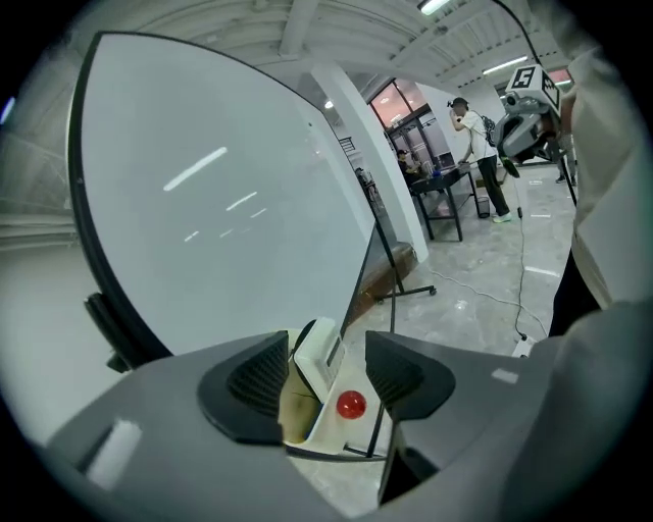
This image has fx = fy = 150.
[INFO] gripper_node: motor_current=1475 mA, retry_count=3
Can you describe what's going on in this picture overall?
This is a fisheye view from a gripper, with its dark jaws at the bottom near a small red ball and some pale objects. A large whiteboard on a wheeled stand fills much of the left side. In the background, a person in a light top and dark trousers stands by a dark table in a bright indoor space with a shiny floor.
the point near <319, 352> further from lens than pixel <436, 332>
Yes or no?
No.
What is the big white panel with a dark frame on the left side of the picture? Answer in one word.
Whiteboard
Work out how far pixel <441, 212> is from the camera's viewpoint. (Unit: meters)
1.98 m.
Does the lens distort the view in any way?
Yes, it's a fisheye view with curved lines and dark corners.
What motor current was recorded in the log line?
1475 mA
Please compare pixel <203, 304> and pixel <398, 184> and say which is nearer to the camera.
Pixel <203, 304>.
